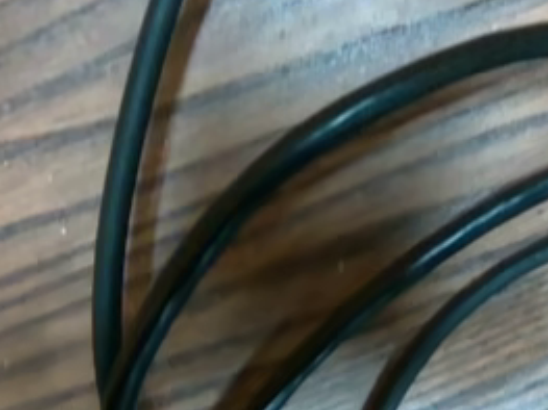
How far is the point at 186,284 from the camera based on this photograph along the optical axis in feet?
0.375

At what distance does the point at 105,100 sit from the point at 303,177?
3.4 centimetres

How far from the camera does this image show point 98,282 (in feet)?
0.381

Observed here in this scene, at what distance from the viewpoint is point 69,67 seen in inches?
4.58

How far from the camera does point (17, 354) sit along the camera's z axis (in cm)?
12.1

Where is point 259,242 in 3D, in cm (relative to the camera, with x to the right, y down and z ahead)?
(-0.2, 0.7, 11.7)

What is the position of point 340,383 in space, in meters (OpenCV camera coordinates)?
(0.012, 0.032, 0.118)

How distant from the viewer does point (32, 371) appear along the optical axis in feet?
0.397

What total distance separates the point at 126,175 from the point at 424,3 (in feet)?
0.185

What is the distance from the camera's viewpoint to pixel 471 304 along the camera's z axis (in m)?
0.115

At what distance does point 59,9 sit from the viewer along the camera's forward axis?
0.379ft

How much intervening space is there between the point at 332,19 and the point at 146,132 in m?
0.036

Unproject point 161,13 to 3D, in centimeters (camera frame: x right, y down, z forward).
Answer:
(-1.7, -3.0, 11.2)

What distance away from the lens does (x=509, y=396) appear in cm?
11.7

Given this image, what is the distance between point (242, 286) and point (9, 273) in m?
0.039

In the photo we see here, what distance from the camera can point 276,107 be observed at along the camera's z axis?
115 mm

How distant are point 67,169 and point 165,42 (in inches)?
1.04

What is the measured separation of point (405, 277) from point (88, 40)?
6.5 cm
